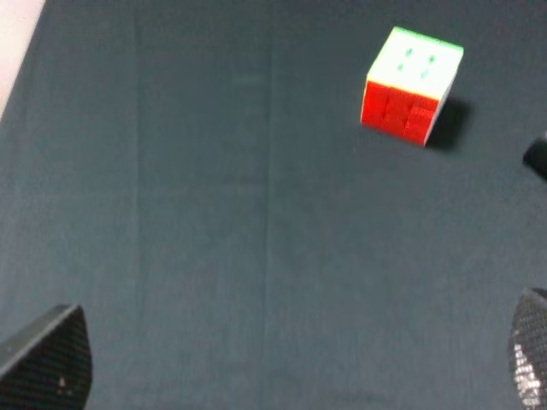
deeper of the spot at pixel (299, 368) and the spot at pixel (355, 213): The spot at pixel (355, 213).
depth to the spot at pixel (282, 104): 470 millimeters.
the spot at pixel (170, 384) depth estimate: 354 millimeters.
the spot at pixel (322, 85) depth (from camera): 479 millimeters.
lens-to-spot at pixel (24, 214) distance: 423 millimeters.
